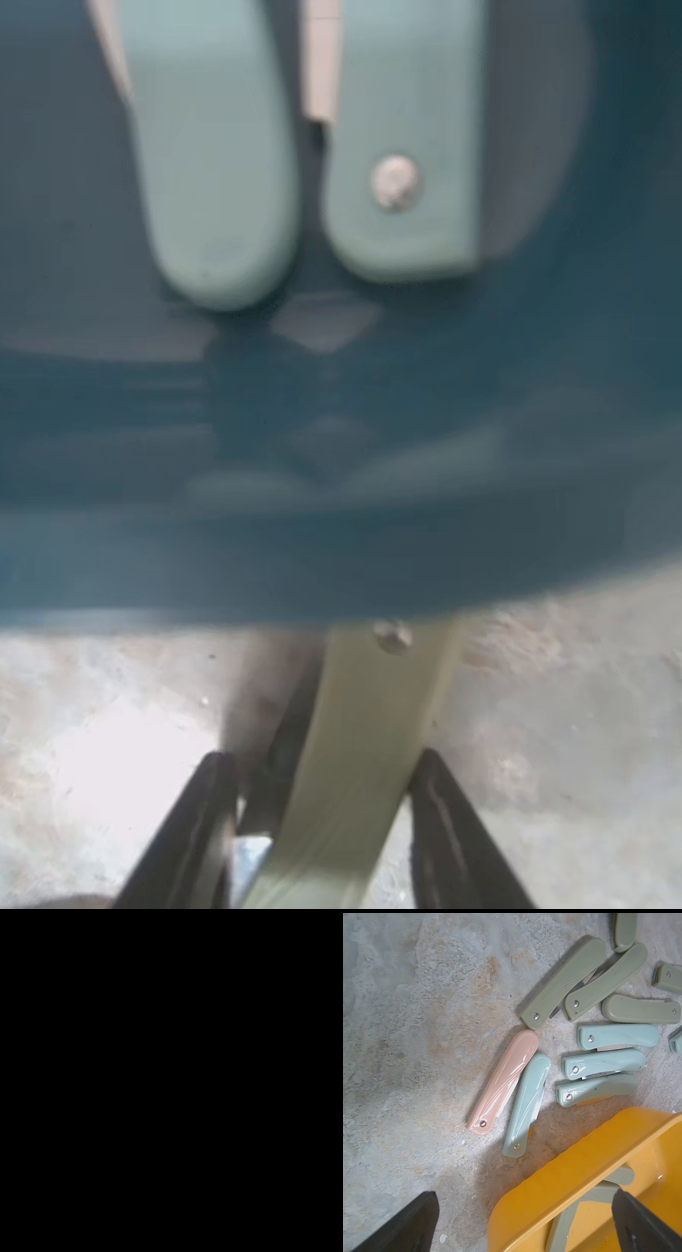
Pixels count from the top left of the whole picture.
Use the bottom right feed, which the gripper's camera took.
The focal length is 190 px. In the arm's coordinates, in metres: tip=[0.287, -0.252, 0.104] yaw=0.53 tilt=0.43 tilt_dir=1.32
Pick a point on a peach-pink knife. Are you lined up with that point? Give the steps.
Peach-pink knife: pixel (503, 1083)
Spot straight below the gripper: (497, 1131)
Error right in the picture ≈ 0.005 m
Error up in the picture ≈ 0.044 m
Picture right, in the arm's axes = (cos(yaw), sin(yaw)) = (cos(0.53), sin(0.53)) = (0.863, 0.506)
Picture up, in the arm's axes = (-sin(yaw), cos(yaw)) = (-0.506, 0.863)
Move = error right * picture right + error up * picture up = 0.005 * (0.863, 0.506) + 0.044 * (-0.506, 0.863) = (-0.018, 0.041) m
Target = tip + move = (0.287, -0.252) + (-0.018, 0.041) = (0.269, -0.211) m
Length of the move = sqrt((-0.018)^2 + 0.041^2) = 0.045 m
Lined up (within 0.02 m)? 0.045 >= 0.02, so no
